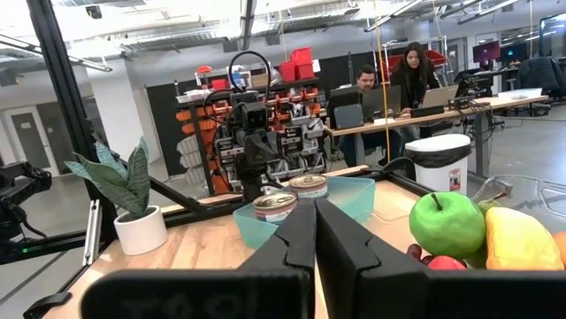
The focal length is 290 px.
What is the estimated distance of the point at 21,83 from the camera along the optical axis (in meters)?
4.148

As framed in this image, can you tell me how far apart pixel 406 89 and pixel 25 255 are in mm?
2867

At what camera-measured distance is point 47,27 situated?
0.599 m

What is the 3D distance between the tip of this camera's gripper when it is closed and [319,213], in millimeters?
20

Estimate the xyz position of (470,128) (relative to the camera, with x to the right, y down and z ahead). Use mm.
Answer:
(1904, -333, 2917)

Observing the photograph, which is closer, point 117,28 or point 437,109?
point 437,109

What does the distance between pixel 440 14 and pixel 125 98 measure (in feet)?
18.097

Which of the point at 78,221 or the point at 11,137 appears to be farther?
the point at 11,137

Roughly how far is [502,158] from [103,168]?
3664mm

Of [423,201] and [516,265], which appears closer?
[516,265]

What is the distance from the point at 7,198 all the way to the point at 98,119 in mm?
4799

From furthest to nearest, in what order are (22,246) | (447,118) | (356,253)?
(447,118) > (22,246) > (356,253)

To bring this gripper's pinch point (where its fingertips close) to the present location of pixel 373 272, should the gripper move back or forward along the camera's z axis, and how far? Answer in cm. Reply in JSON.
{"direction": "back", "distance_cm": 5.3}

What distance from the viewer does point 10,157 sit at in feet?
13.611

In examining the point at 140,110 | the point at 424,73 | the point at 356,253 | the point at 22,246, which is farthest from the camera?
the point at 140,110

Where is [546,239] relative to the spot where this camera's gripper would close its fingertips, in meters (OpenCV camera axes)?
(0.241, 0.057, 0.165)

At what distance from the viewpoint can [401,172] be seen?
2.567ft

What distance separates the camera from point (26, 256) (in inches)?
27.12

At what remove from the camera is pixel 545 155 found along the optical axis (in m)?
2.881

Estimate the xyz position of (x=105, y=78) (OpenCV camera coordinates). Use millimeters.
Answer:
(-2959, -1369, 4699)

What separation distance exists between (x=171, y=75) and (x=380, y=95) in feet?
12.394

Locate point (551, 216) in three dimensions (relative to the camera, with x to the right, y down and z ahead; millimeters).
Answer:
(319, 66, 341)

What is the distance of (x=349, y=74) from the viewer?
440.8 cm

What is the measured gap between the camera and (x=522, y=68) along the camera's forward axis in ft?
14.638

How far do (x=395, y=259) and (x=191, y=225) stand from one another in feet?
2.326

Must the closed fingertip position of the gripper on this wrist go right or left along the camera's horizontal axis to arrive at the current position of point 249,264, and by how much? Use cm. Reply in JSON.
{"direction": "left", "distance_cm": 1.8}

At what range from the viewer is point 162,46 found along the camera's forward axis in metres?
4.694
